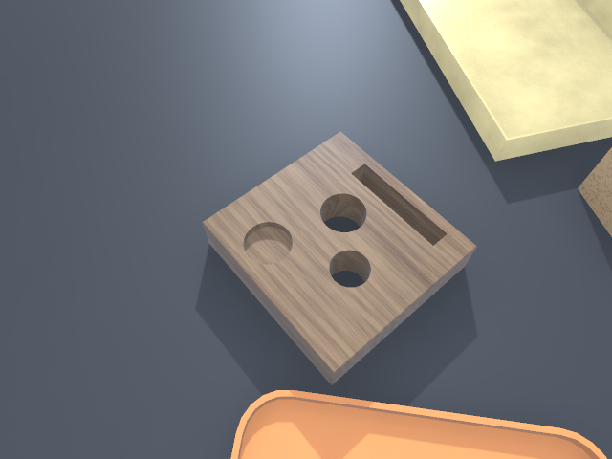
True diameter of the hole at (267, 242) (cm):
3.1 cm
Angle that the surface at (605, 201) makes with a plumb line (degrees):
0°
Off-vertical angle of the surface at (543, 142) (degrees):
0°
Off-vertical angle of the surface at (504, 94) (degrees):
90°
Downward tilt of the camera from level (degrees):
59°
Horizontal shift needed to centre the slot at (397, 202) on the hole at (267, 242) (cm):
9.0 cm
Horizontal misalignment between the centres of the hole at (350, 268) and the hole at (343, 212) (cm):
4.1 cm
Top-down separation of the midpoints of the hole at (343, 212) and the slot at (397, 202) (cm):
3.7 cm
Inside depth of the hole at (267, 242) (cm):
0.6 cm
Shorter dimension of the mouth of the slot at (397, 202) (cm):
1.3 cm
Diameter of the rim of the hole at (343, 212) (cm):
3.1 cm
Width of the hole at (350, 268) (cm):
2.5 cm
